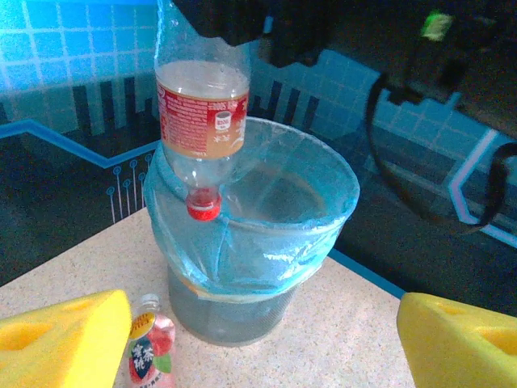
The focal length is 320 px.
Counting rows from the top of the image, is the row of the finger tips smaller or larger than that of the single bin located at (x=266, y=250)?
The row number is larger for the finger tips.
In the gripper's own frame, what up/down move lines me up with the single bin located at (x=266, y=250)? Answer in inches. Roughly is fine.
The gripper should go 5 inches down.
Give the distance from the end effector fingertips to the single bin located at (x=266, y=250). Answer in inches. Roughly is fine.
About 9 inches straight-line.
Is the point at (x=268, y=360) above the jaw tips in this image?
No.
